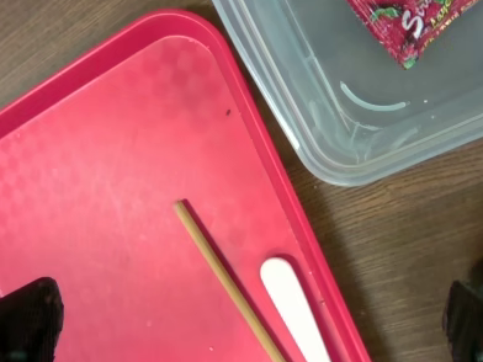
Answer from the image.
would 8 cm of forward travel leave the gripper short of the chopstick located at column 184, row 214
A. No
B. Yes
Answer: B.
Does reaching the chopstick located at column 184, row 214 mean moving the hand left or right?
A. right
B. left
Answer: B.
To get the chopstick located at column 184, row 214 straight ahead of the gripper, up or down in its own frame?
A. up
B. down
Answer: B.
